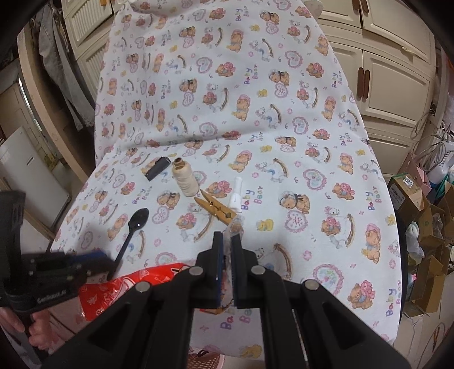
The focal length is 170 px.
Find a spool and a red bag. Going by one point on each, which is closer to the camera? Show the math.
Spool: pixel (184, 182), depth ≈ 20.7 cm
Red bag: pixel (113, 287), depth ≈ 13.6 cm
Depths: 13.6 < 20.7
Answer: red bag
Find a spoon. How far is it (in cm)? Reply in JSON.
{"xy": [133, 230], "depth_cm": 20.5}
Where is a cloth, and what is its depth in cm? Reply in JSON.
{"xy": [312, 142], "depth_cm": 25.7}
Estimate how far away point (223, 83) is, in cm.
25.4
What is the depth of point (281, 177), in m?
0.221
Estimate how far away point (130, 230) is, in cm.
20.4
